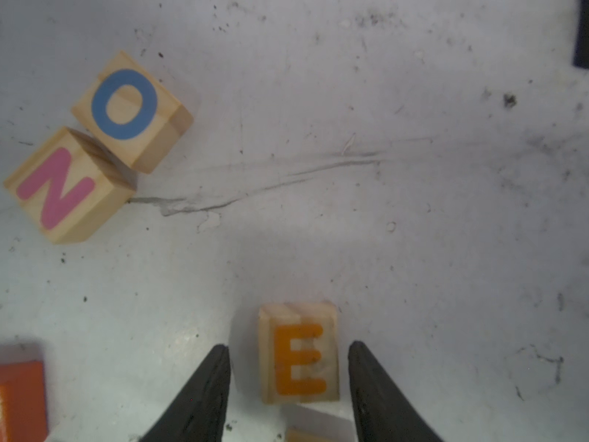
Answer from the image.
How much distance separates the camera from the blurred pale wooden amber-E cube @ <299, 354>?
9.2 cm
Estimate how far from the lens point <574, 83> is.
11.4 cm
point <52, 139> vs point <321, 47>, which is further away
point <321, 47>
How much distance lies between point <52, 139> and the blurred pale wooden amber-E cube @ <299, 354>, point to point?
11.7 cm
